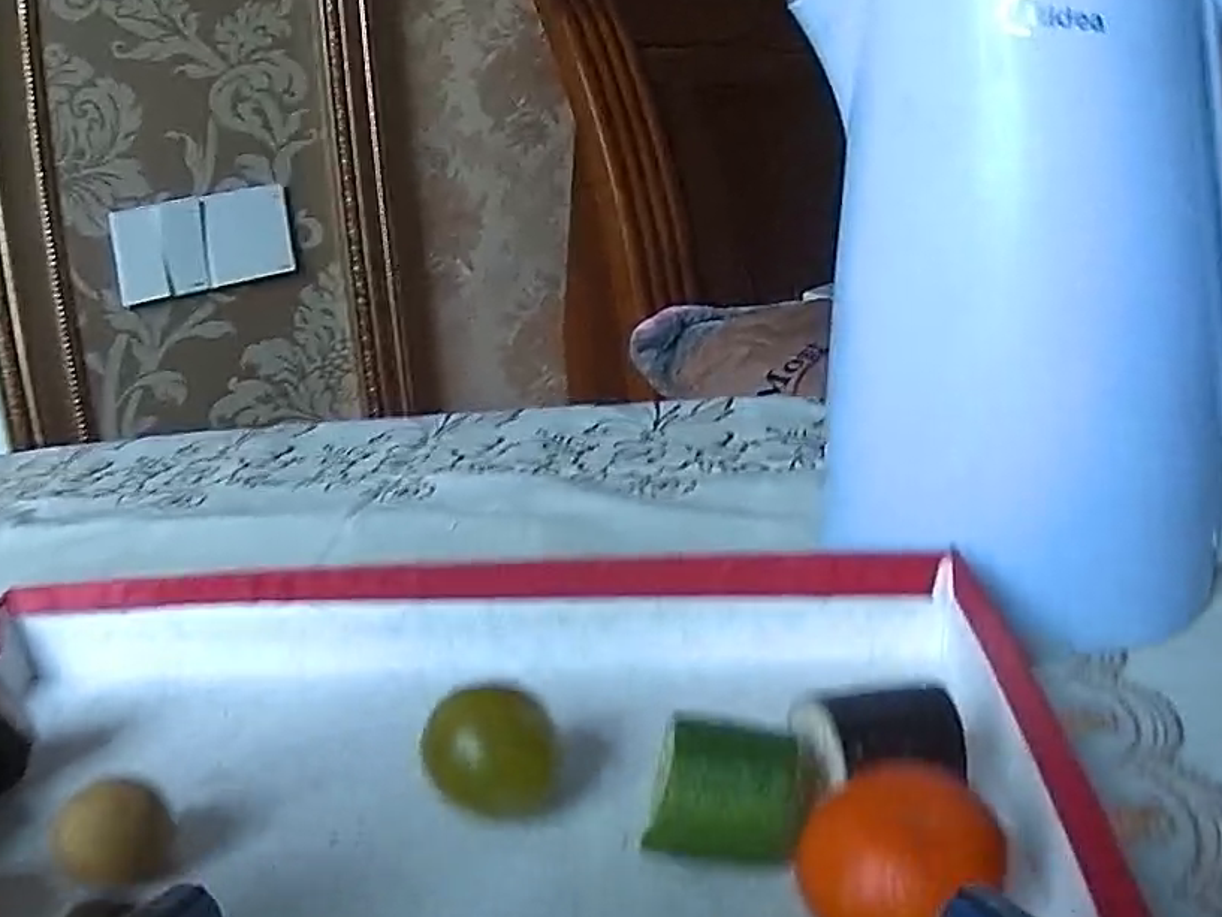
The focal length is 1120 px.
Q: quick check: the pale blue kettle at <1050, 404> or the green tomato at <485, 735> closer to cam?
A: the green tomato
